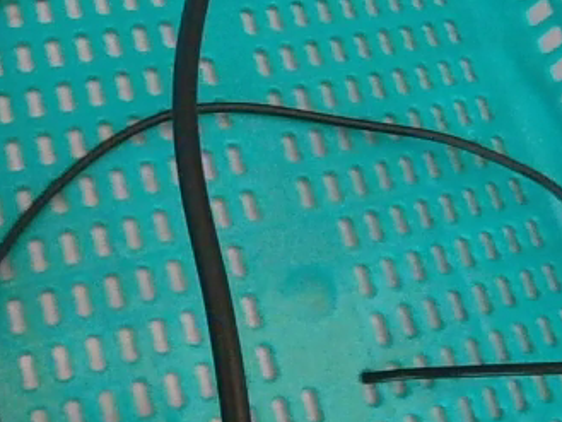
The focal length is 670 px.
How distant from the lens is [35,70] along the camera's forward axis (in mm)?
197

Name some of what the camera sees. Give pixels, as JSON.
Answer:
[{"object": "black cable", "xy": [188, 79]}]

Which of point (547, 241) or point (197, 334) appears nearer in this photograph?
point (197, 334)

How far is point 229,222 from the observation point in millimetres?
199

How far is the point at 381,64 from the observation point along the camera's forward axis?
8.97 inches

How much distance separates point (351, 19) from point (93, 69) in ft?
0.289

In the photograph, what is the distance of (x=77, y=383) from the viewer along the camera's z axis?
174mm

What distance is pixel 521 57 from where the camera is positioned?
0.236 meters

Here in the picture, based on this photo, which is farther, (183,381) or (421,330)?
(421,330)

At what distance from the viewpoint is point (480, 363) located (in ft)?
0.671

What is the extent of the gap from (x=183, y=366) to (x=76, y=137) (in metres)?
0.074

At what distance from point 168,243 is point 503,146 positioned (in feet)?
0.385

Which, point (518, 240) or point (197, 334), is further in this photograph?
point (518, 240)

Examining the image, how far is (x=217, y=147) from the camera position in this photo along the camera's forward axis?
0.205 m

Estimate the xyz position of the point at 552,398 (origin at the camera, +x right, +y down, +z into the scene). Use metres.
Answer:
(0.082, 0.057, 0.207)

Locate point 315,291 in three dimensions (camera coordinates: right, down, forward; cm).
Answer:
(1.0, 2.4, 19.8)

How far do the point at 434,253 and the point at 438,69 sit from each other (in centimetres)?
6.5

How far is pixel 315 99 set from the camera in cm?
21.8
